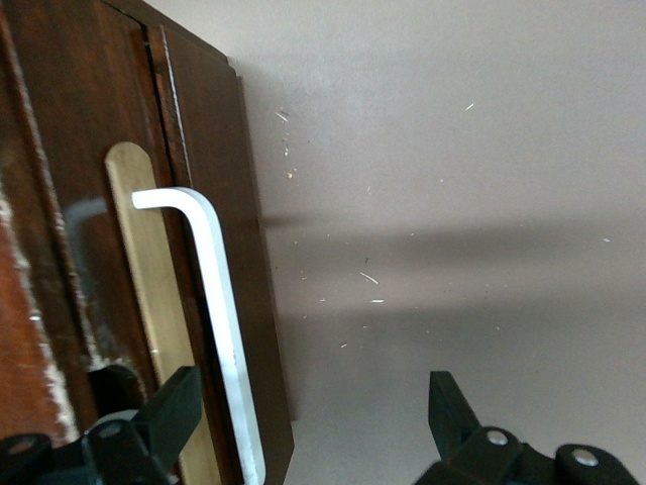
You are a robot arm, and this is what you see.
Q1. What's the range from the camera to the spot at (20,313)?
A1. Looks like 12.2 cm.

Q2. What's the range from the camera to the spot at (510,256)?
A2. Looks like 30.3 cm.

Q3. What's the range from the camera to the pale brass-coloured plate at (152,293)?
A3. Looks like 17.1 cm.

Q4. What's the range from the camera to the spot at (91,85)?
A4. Looks like 14.9 cm.

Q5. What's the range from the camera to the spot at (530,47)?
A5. Looks like 26.9 cm.

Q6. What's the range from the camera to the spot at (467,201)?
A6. Looks like 29.8 cm.

